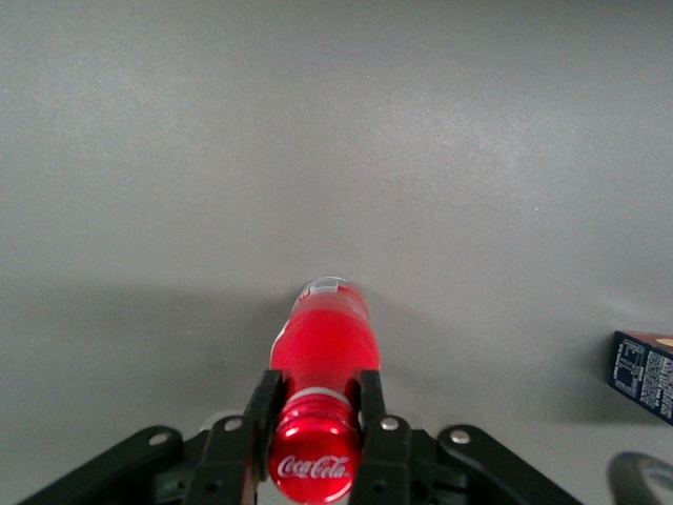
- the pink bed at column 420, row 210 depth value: not in frame
